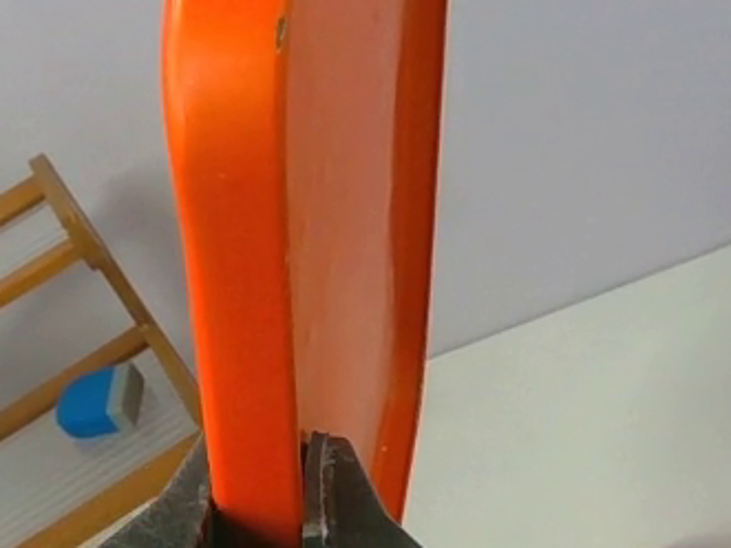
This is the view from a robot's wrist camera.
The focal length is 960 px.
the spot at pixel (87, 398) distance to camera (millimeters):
600
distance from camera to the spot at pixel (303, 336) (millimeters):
101
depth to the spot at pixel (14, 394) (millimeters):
714
